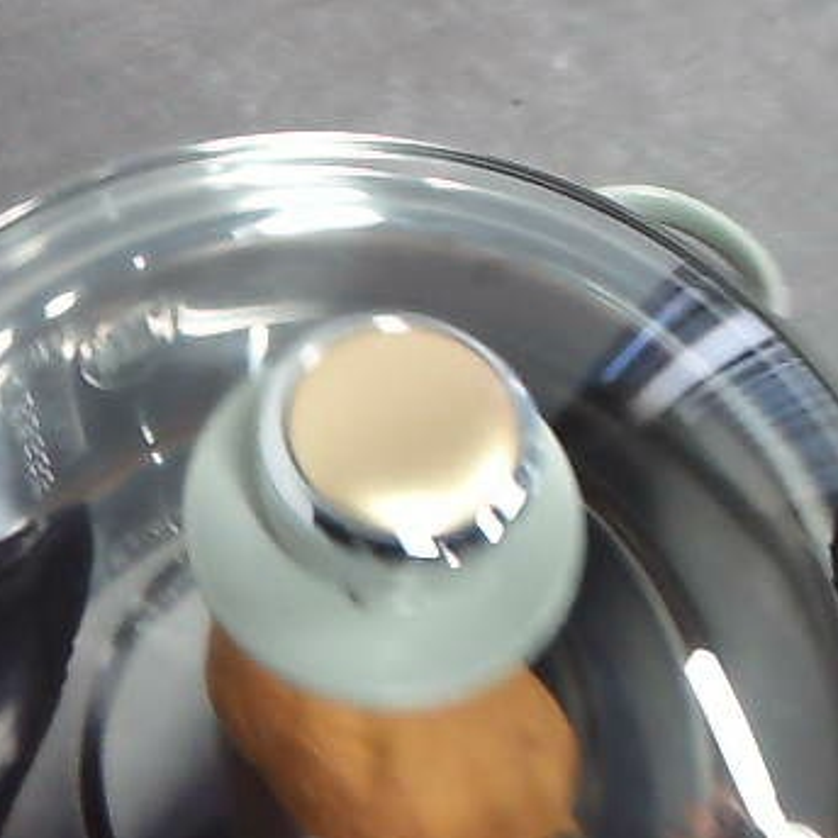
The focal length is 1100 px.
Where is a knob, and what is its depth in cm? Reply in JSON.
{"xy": [386, 473], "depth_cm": 17.8}
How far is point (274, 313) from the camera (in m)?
0.289
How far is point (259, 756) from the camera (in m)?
0.252
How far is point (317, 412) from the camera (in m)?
0.182
